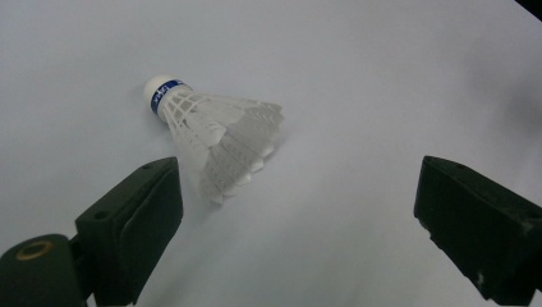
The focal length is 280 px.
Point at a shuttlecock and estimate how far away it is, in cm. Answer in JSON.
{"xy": [210, 137], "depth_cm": 12.2}
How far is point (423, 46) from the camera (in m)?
0.279
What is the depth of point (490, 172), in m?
0.237
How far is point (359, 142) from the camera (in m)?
0.210
